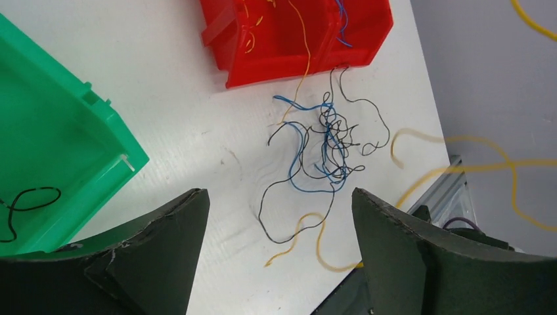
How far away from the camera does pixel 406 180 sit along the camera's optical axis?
52.7cm

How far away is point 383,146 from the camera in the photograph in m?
0.486

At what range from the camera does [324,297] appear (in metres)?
0.391

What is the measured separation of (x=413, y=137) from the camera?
1.795 feet

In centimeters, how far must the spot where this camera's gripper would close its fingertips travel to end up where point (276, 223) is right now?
20.5

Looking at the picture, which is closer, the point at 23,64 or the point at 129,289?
the point at 129,289

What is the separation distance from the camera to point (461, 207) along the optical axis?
2.200ft

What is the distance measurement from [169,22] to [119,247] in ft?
0.873

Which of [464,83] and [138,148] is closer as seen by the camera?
[138,148]

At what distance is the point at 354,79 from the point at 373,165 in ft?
0.463

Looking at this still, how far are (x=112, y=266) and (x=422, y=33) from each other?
70.4 cm

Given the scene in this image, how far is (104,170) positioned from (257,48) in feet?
0.696

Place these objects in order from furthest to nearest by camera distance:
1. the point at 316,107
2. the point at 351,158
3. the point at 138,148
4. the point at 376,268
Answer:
the point at 351,158 → the point at 316,107 → the point at 138,148 → the point at 376,268

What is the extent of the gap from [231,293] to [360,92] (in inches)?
13.40

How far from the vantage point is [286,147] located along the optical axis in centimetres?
35.8

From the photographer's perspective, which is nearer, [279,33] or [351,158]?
[279,33]

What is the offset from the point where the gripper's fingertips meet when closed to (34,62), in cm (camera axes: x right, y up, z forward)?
(-13.5, 7.2, 0.6)

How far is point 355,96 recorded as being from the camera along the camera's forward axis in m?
0.444

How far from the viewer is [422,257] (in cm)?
7.5

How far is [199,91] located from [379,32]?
0.254m

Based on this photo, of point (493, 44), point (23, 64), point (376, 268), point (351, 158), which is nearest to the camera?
point (376, 268)

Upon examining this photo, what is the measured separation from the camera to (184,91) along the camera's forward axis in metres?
0.284

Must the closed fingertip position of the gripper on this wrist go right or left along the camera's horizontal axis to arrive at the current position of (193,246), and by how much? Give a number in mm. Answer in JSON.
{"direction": "left", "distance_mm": 37}

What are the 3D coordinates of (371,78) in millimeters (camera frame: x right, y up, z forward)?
(148, 136, 471)

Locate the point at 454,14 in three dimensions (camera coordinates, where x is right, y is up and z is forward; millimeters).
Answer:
(341, 289, 557)

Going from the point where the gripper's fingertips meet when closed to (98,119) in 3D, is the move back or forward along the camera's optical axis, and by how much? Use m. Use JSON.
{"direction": "forward", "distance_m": 0.028}

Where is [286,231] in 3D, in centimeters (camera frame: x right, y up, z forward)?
(0.5, -8.8, 35.4)
